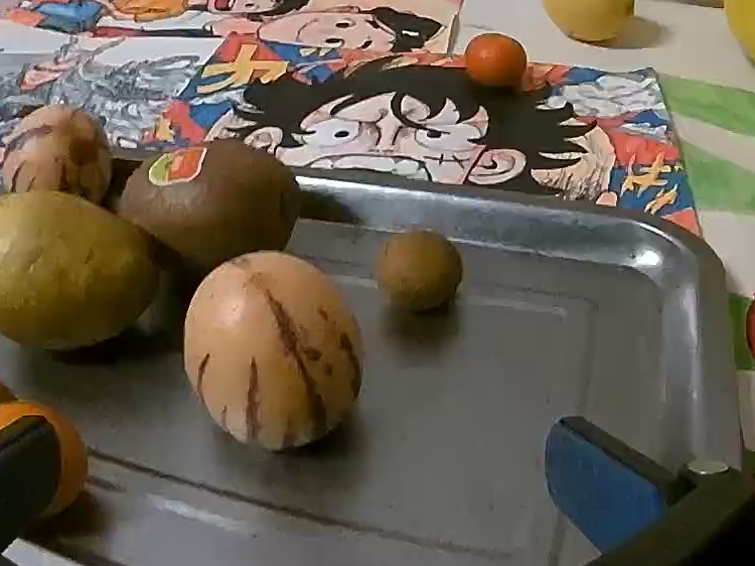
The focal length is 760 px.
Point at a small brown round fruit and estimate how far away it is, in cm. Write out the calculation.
Location: (418, 269)
Opposite edges: (376, 280), (463, 265)
Apparent size = sqrt((463 - 376)^2 + (280 - 265)^2) = 88 px
Physical size ≈ 3.0 cm
Distance from the camera = focal length * physical size / apparent size = 760 * 3.0 / 88 = 25.9 cm
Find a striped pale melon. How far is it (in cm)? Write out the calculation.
Location: (272, 349)
Opposite edges: (228, 262), (317, 440)
Apparent size = sqrt((317 - 228)^2 + (440 - 262)^2) = 199 px
Physical size ≈ 5.3 cm
Distance from the camera = focal length * physical size / apparent size = 760 * 5.3 / 199 = 20.2 cm
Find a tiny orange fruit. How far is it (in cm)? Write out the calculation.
Location: (496, 59)
Opposite edges: (462, 56), (528, 67)
Apparent size = sqrt((528 - 462)^2 + (67 - 56)^2) = 67 px
Physical size ≈ 3.6 cm
Distance from the camera = focal length * physical size / apparent size = 760 * 3.6 / 67 = 40.8 cm
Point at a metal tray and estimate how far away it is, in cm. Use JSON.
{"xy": [637, 344], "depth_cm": 22.8}
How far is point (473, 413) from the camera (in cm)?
21.6
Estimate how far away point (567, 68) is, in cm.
41.5
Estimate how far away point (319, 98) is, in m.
0.405
